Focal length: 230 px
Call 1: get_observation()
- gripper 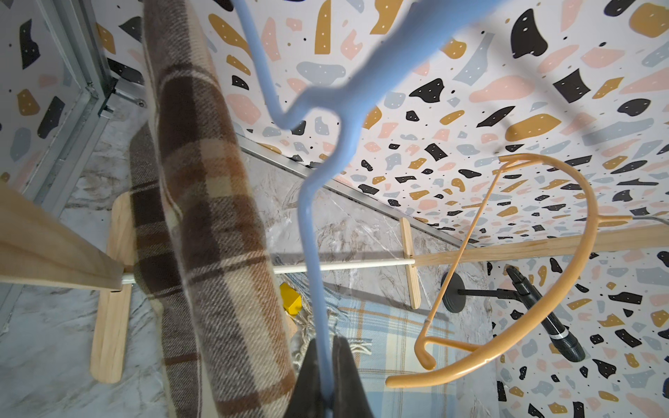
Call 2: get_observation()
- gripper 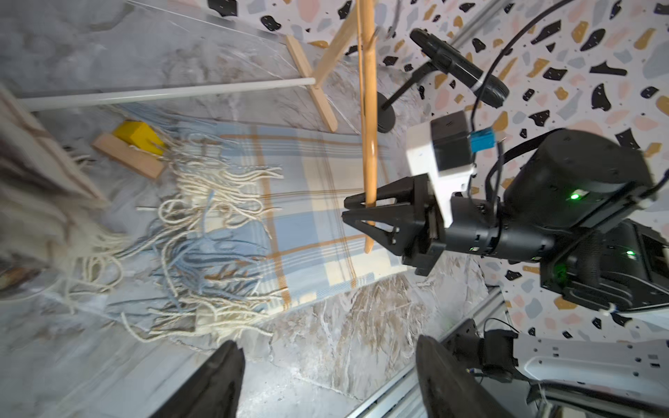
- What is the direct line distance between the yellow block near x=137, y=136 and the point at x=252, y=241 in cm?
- roughly 19.8 cm
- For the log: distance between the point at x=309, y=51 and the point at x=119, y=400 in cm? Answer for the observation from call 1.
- roughly 46.2 cm
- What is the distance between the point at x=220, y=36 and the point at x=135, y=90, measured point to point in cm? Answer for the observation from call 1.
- roughly 19.2 cm
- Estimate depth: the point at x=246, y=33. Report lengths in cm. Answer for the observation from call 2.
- roughly 48.3 cm
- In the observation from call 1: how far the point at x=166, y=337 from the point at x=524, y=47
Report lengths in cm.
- roughly 52.7 cm
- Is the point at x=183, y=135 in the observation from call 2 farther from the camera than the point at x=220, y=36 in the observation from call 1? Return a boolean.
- true
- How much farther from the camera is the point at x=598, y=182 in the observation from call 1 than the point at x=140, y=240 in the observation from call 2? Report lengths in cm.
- 15.6 cm
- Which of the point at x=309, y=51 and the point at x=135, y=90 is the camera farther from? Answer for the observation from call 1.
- the point at x=135, y=90
